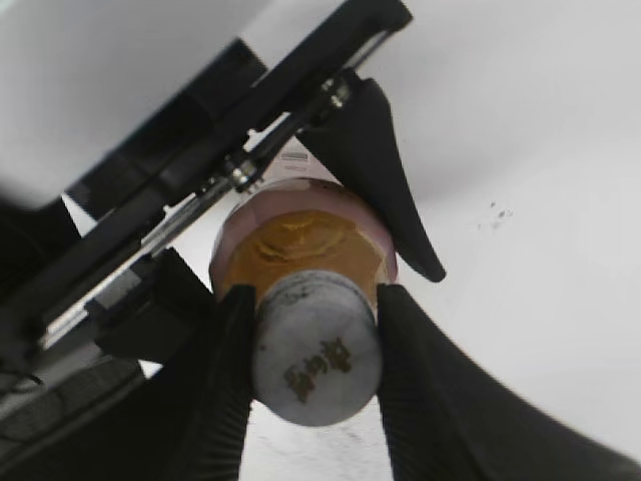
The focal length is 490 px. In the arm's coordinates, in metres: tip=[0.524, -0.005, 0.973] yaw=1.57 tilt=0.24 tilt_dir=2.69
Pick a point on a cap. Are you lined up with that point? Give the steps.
Cap: at (317, 349)
Going straight down, the gripper lands at: (318, 325)
Error right in the image ≈ -0.003 m
Error up in the image ≈ 0.005 m (measured in the arm's xy plane; from this camera angle, the point appears below the landing spot)
Image right, in the arm's axes = (cos(yaw), sin(yaw)) = (cos(1.57), sin(1.57)) = (0.001, 1.000)
Image up, in the arm's axes = (-sin(yaw), cos(yaw)) = (-1.000, 0.001)
Move = error right × image right + error up × image up = -0.003 × (0.001, 1.000) + 0.005 × (-1.000, 0.001) = (-0.005, -0.003) m
Target = tip + move = (0.524, -0.005) + (-0.005, -0.003) = (0.519, -0.008) m
Distance to move = √((-0.005)² + (-0.003)²) = 0.006 m
Lined up (within 0.02 m)? 0.006 < 0.02, so yes
